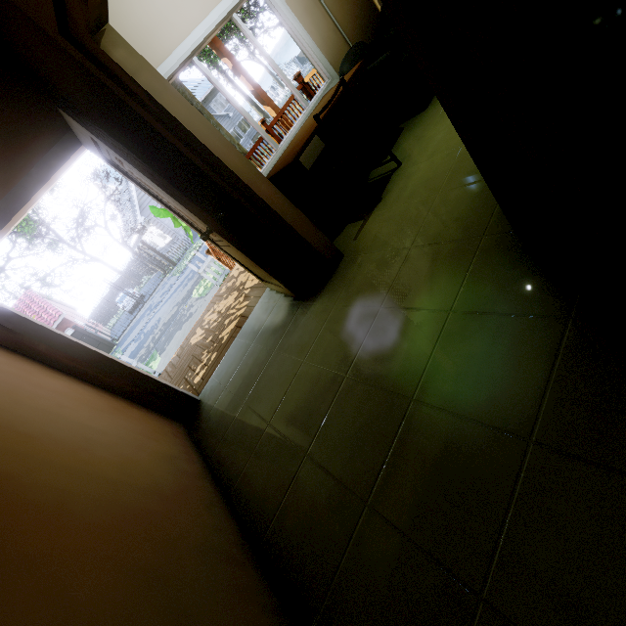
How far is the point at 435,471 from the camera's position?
48.6 inches

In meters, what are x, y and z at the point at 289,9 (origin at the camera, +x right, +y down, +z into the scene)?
(-0.28, -3.51, 3.62)

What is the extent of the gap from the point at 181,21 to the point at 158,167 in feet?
5.06

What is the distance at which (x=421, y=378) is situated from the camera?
152 centimetres

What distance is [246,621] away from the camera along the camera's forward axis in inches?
43.8

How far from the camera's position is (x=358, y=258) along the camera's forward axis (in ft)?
8.53

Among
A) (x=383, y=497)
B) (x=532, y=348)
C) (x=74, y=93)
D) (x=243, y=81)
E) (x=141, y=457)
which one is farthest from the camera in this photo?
(x=243, y=81)

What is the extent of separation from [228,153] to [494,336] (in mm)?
2031

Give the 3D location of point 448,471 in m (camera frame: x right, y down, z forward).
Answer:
(0.52, 0.61, 1.20)

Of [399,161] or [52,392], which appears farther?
[399,161]

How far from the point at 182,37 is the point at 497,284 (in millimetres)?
3665

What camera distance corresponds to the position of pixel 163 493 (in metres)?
1.64

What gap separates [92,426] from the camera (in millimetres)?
1938

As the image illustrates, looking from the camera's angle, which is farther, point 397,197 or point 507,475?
point 397,197

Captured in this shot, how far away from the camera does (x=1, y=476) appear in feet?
3.72

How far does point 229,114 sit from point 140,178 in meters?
33.9

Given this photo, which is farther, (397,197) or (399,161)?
(399,161)

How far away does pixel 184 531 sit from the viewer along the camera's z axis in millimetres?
1421

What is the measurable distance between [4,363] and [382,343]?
254 cm

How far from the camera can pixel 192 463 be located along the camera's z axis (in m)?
2.27

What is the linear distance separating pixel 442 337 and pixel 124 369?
2.78 metres

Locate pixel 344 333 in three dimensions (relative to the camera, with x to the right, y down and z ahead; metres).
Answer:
(0.22, 0.14, 2.16)

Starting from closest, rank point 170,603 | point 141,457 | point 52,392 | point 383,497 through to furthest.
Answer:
1. point 170,603
2. point 383,497
3. point 141,457
4. point 52,392
